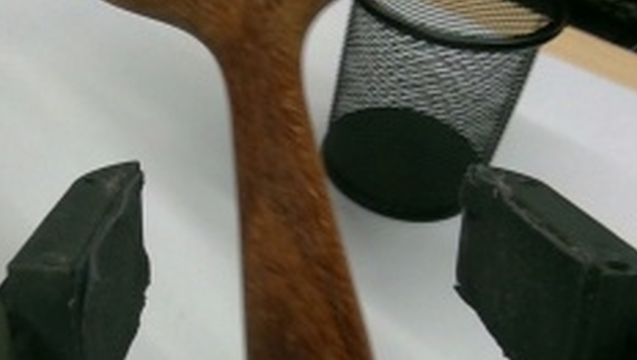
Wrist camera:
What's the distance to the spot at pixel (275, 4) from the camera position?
131 millimetres
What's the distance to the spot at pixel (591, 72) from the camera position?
410 millimetres
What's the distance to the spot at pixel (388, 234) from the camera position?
277 millimetres
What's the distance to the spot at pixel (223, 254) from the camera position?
255 millimetres
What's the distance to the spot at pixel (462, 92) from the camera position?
239 millimetres
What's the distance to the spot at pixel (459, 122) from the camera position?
251 millimetres
